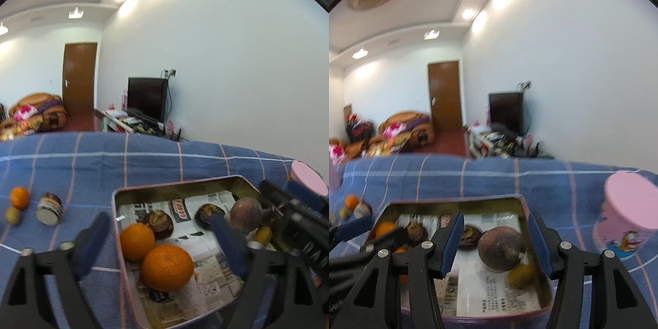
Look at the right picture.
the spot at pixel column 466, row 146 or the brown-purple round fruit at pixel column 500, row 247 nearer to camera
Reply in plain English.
When the spot at pixel column 466, row 146 and the brown-purple round fruit at pixel column 500, row 247 are compared by distance to the camera, the closer is the brown-purple round fruit at pixel column 500, row 247.

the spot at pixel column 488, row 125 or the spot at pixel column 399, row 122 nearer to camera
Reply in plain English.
When the spot at pixel column 488, row 125 and the spot at pixel column 399, row 122 are compared by distance to the camera, the closer is the spot at pixel column 488, row 125.

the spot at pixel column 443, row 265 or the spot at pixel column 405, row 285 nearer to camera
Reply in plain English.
When the spot at pixel column 443, row 265 and the spot at pixel column 405, row 285 are compared by distance to the camera, the closer is the spot at pixel column 443, row 265.

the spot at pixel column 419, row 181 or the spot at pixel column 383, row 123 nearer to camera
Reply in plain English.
When the spot at pixel column 419, row 181 and the spot at pixel column 383, row 123 are compared by distance to the camera, the closer is the spot at pixel column 419, row 181.

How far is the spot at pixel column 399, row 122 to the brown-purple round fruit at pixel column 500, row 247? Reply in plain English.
The distance separating the spot at pixel column 399, row 122 and the brown-purple round fruit at pixel column 500, row 247 is roughly 3.96 m.

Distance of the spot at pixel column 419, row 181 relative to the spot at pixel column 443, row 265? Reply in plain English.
The estimated distance from the spot at pixel column 419, row 181 to the spot at pixel column 443, row 265 is 0.24 m.

